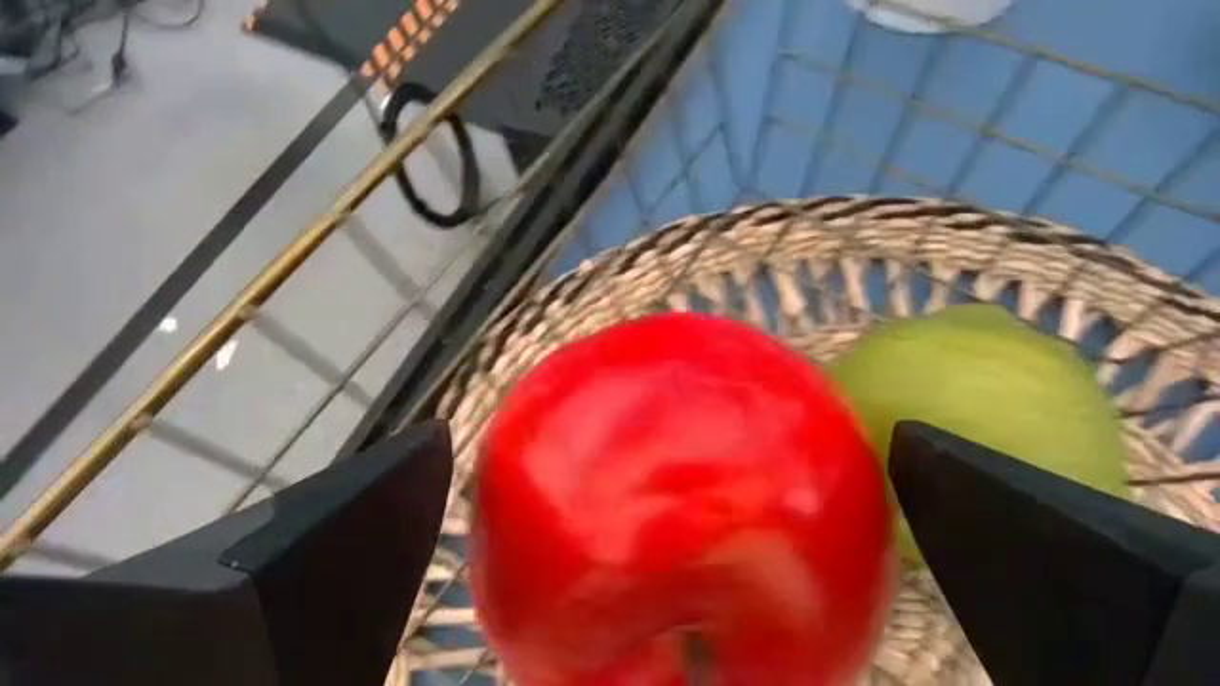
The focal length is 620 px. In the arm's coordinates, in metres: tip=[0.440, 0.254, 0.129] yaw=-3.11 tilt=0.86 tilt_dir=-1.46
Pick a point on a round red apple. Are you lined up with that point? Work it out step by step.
Round red apple: at (681, 500)
Going straight down, the gripper lands at: (672, 457)
Gap right in the picture ≈ 0.002 m
Gap up in the picture ≈ -0.012 m
Picture right, in the arm's axes = (cos(yaw), sin(yaw)) = (cos(-3.11), sin(-3.11)) = (-1.000, -0.032)
Picture up, in the arm's axes = (-sin(yaw), cos(yaw)) = (0.032, -1.000)
Move = gap right × picture right + gap up × picture up = 0.002 × (-1.000, -0.032) + (-0.012) × (0.032, -1.000) = (-0.002, 0.012) m
New position = tip + move = (0.440, 0.254) + (-0.002, 0.012) = (0.438, 0.266) m
Distance to move = √((-0.002)² + 0.012²) = 0.012 m
Lined up (within 0.02 m)? 0.012 < 0.02, so yes
